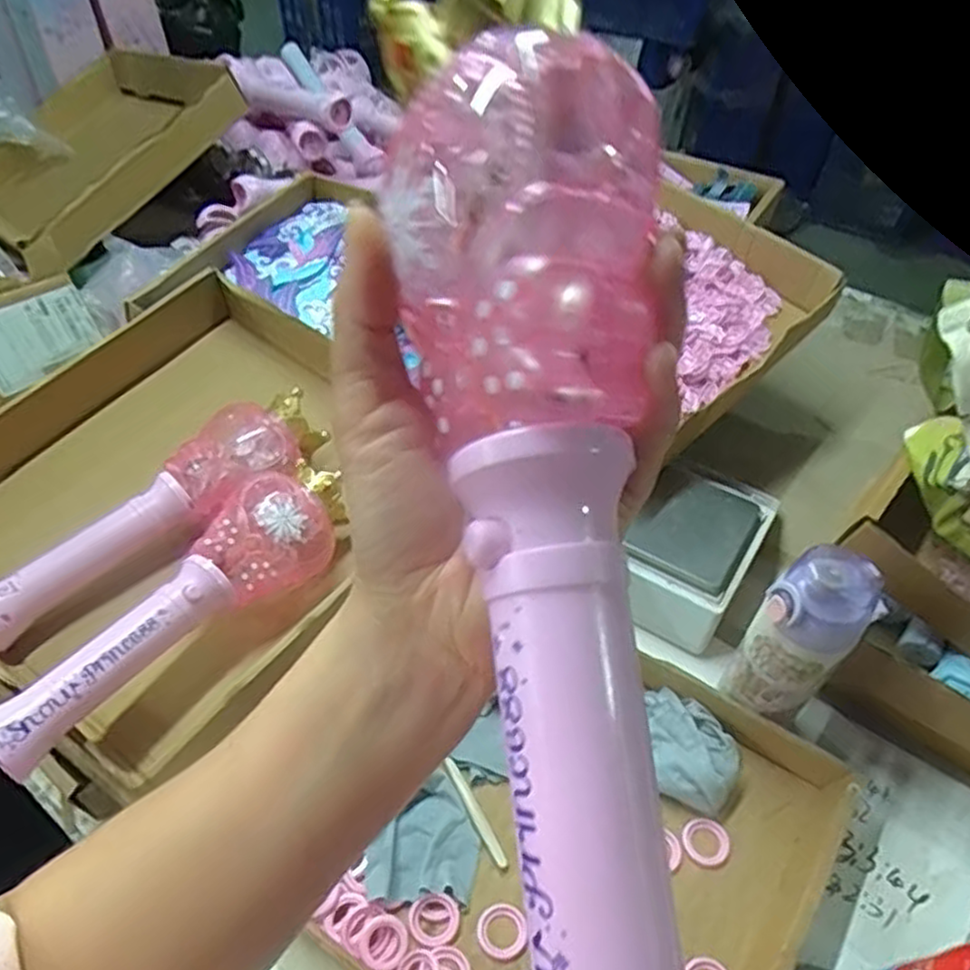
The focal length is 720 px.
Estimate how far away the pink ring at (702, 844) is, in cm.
58.9
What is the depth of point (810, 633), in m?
0.538
